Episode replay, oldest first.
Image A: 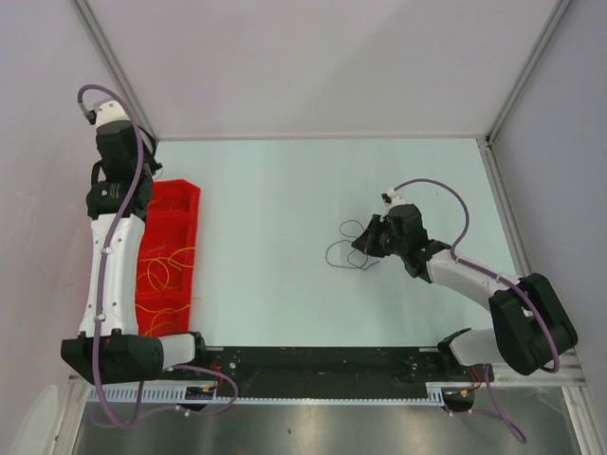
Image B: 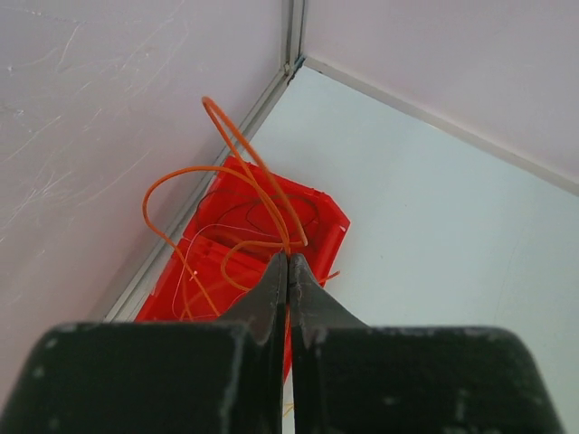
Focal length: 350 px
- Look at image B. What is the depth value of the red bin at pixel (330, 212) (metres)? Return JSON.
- {"value_m": 0.458}
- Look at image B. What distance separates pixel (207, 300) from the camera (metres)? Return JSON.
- {"value_m": 0.449}
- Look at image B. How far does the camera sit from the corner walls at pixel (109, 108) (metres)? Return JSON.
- {"value_m": 0.315}
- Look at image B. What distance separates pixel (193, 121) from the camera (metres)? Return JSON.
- {"value_m": 0.458}
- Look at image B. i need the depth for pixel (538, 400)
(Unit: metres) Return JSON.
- {"value_m": 0.030}
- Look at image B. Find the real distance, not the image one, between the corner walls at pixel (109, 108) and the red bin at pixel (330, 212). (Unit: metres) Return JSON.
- {"value_m": 0.273}
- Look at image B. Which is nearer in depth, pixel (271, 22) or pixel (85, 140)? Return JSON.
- {"value": "pixel (85, 140)"}
